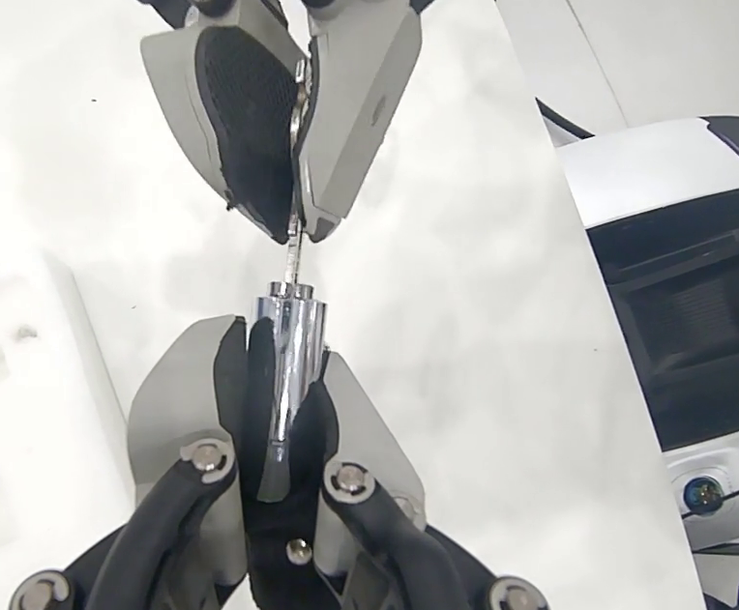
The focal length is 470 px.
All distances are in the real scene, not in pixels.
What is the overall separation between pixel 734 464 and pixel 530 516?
46.6cm

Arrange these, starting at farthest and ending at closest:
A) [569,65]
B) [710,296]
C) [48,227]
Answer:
1. [569,65]
2. [710,296]
3. [48,227]

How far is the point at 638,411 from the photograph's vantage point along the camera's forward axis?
350 mm

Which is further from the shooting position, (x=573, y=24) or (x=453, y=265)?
(x=573, y=24)

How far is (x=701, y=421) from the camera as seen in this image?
0.66 m

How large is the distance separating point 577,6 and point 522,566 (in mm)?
1423

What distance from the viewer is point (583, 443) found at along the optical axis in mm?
336

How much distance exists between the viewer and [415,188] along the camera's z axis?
0.37 metres

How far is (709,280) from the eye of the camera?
73.2 centimetres

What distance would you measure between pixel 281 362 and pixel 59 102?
0.37 metres

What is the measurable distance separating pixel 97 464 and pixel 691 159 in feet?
2.83

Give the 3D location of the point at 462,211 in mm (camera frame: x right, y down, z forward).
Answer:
(68, -69, 372)

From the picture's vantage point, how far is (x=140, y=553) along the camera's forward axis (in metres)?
0.06

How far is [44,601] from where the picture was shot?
0.06 m

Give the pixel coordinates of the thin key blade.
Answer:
(296, 260)

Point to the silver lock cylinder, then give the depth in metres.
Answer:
(292, 349), 0.106 metres

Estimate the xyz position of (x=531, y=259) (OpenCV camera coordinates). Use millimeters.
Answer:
(117, -32, 370)

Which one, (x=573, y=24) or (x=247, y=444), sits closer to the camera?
(x=247, y=444)

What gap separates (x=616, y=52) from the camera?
1.29 meters
